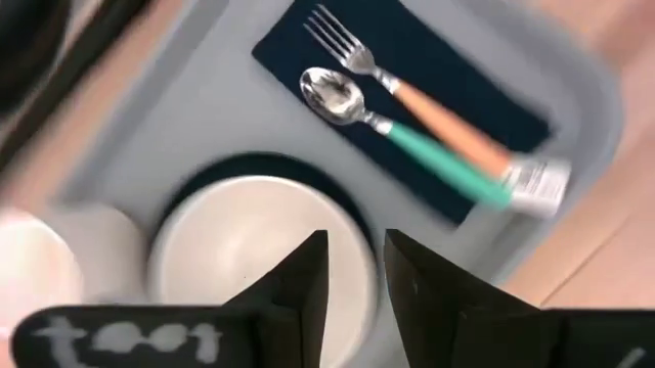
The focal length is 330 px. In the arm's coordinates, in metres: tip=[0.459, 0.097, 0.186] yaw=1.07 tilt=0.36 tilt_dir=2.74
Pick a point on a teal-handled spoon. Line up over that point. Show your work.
Teal-handled spoon: pixel (440, 163)
Going straight down, the gripper lands at: (351, 217)
Offset right in the image ≈ 0.075 m
Offset up in the image ≈ 0.041 m
Image right, in the arm's axes = (cos(yaw), sin(yaw)) = (cos(1.07), sin(1.07)) = (0.480, 0.877)
Image up, in the arm's axes = (-sin(yaw), cos(yaw)) = (-0.877, 0.480)
Move = offset right × image right + offset up × image up = 0.075 × (0.480, 0.877) + 0.041 × (-0.877, 0.480) = (0.000, 0.085) m
New position = tip + move = (0.459, 0.097) + (0.000, 0.085) = (0.459, 0.182) m
Length of the move = √(0.000² + 0.085²) = 0.085 m
Lined up already (within 0.02 m)? 0.085 ≥ 0.02, so no
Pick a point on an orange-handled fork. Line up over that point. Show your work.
Orange-handled fork: pixel (449, 133)
Going straight down, the gripper lands at: (351, 217)
Offset right in the image ≈ 0.083 m
Offset up in the image ≈ 0.066 m
Image right, in the arm's axes = (cos(yaw), sin(yaw)) = (cos(1.07), sin(1.07)) = (0.480, 0.877)
Image up, in the arm's axes = (-sin(yaw), cos(yaw)) = (-0.877, 0.480)
Move = offset right × image right + offset up × image up = 0.083 × (0.480, 0.877) + 0.066 × (-0.877, 0.480) = (-0.018, 0.104) m
New position = tip + move = (0.459, 0.097) + (-0.018, 0.104) = (0.441, 0.201) m
Length of the move = √((-0.018)² + 0.104²) = 0.106 m
Lined up already (within 0.02 m)? 0.106 ≥ 0.02, so no
